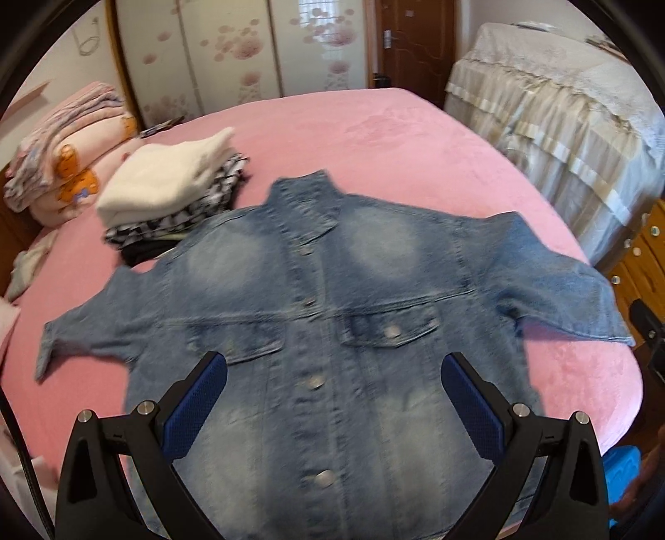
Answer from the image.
Operator: Which is the more faraway one, the surface at <270, 147> or the surface at <439, 196>?
Robot: the surface at <270, 147>
Operator: Need the farther of the surface at <235, 216> and the surface at <268, 146> from the camera.
Robot: the surface at <268, 146>
Operator: How do the surface at <382, 238> and the surface at <290, 77> compare, which is closer to the camera?
Robot: the surface at <382, 238>
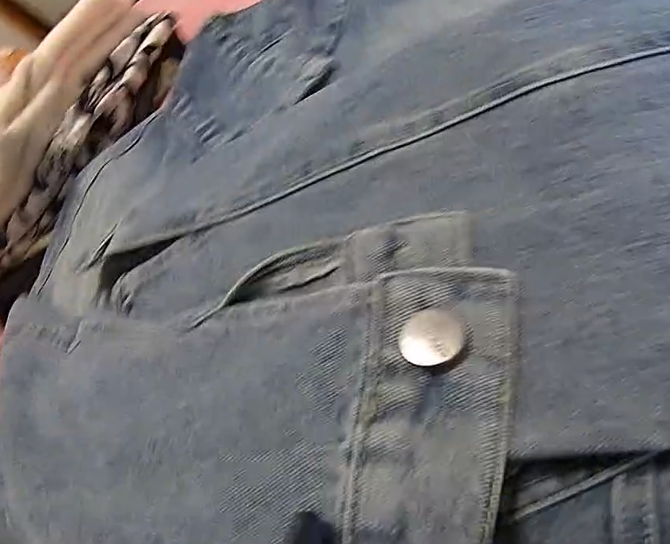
Operator: Which is the more faraway one, the surface at <209, 311> or the surface at <606, 362>?
Robot: the surface at <209, 311>
Operator: Need the farther of the surface at <169, 299> and the surface at <329, 271> from the camera.
Robot: the surface at <169, 299>
Operator: How do the surface at <306, 13> and the surface at <177, 247> compare, which is closer to the camera?
Robot: the surface at <177, 247>
